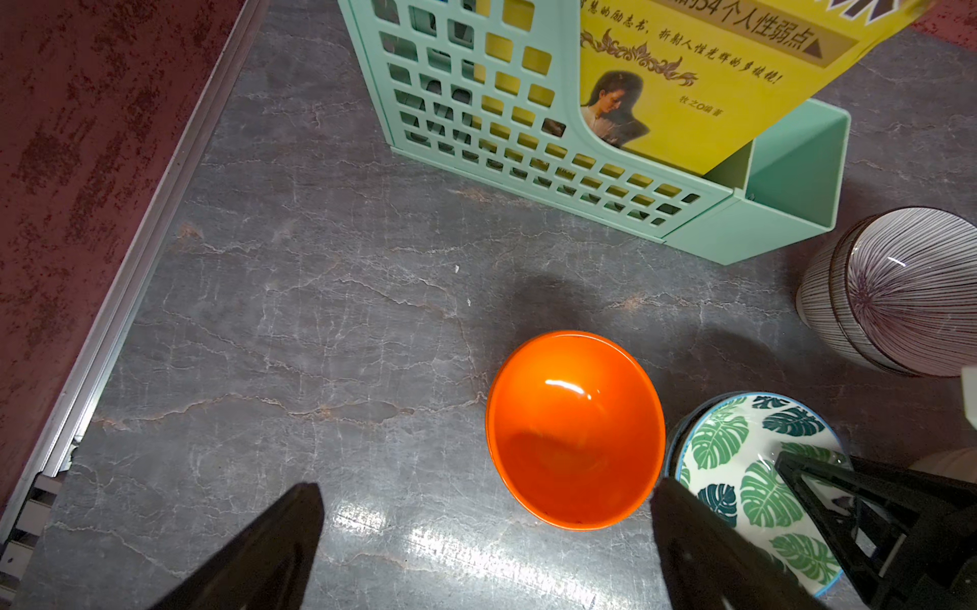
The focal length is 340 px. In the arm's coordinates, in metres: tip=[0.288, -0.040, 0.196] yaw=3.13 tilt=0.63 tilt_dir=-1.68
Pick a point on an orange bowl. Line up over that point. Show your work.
Orange bowl: pixel (575, 420)
Going straight down, the gripper lands at: (470, 407)
Error right in the image ≈ 0.078 m
Error up in the image ≈ -0.006 m
Image right, in the arm's axes = (cos(yaw), sin(yaw)) = (cos(3.13), sin(3.13)) = (-1.000, 0.012)
Image up, in the arm's axes = (-sin(yaw), cos(yaw)) = (-0.012, -1.000)
Move = error right × image right + error up × image up = 0.078 × (-1.000, 0.012) + (-0.006) × (-0.012, -1.000) = (-0.078, 0.007) m
Goal = tip + move = (0.288, -0.040) + (-0.078, 0.007) = (0.210, -0.033) m
Length of the move = √((-0.078)² + 0.007²) = 0.078 m
Lined up already (within 0.02 m)? 0.078 ≥ 0.02, so no
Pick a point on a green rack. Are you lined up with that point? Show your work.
Green rack: pixel (476, 113)
Going straight down, the gripper lands at: (470, 407)
Error right in the image ≈ 0.002 m
Error up in the image ≈ 0.187 m
Image right, in the arm's axes = (cos(yaw), sin(yaw)) = (cos(3.13), sin(3.13)) = (-1.000, 0.012)
Image up, in the arm's axes = (-sin(yaw), cos(yaw)) = (-0.012, -1.000)
Move = error right × image right + error up × image up = 0.002 × (-1.000, 0.012) + 0.187 × (-0.012, -1.000) = (-0.004, -0.187) m
Goal = tip + move = (0.288, -0.040) + (-0.004, -0.187) = (0.284, -0.227) m
Length of the move = √((-0.004)² + (-0.187)²) = 0.187 m
Lined up (within 0.02 m)? 0.187 ≥ 0.02, so no
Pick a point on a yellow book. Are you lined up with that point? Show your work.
Yellow book: pixel (693, 70)
Going straight down, the gripper lands at: (470, 407)
Error right in the image ≈ 0.109 m
Error up in the image ≈ 0.170 m
Image right, in the arm's axes = (cos(yaw), sin(yaw)) = (cos(3.13), sin(3.13)) = (-1.000, 0.012)
Image up, in the arm's axes = (-sin(yaw), cos(yaw)) = (-0.012, -1.000)
Move = error right × image right + error up × image up = 0.109 × (-1.000, 0.012) + 0.170 × (-0.012, -1.000) = (-0.111, -0.169) m
Goal = tip + move = (0.288, -0.040) + (-0.111, -0.169) = (0.177, -0.209) m
Length of the move = √((-0.111)² + (-0.169)²) = 0.202 m
Lined up (within 0.02 m)? 0.202 ≥ 0.02, so no
